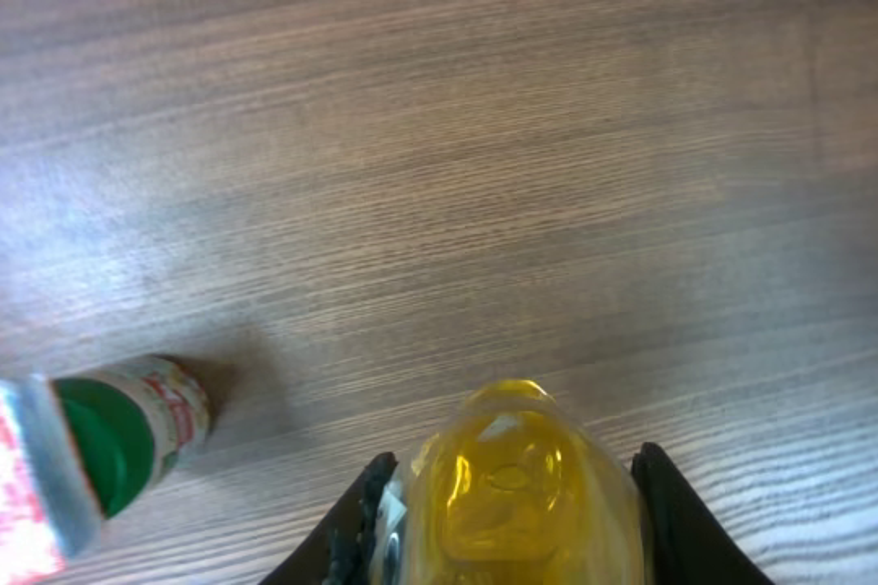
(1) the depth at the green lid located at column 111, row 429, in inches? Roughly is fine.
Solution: 8 in.
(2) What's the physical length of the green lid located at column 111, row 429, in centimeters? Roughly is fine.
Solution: 5 cm.
